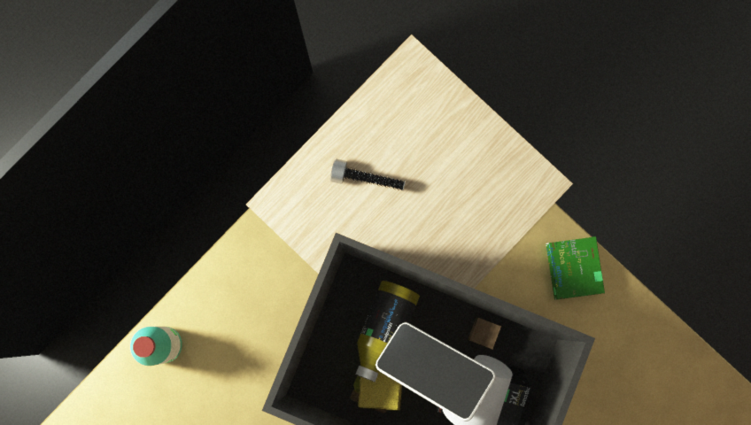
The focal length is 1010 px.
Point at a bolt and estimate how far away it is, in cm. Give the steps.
Location: (344, 172)
Edge pixels: (331, 169), (404, 184)
Span in the image = sqrt((404 - 331)^2 + (184 - 169)^2) = 75 px
Real span: about 11.7 cm
Distance = focal length * real span / span in the image = 1010 * 11.7 / 75 = 157.6 cm
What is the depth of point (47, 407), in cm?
244.4
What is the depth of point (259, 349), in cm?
157.9
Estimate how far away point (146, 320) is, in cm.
158.4
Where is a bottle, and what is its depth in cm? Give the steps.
Location: (383, 324)
Edge pixels: (365, 377), (401, 286)
Span in the image = sqrt((401 - 365)^2 + (377 - 286)^2) = 98 px
Real span: about 14.0 cm
Distance = focal length * real span / span in the image = 1010 * 14.0 / 98 = 144.3 cm
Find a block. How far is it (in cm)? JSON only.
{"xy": [483, 333], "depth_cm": 153.9}
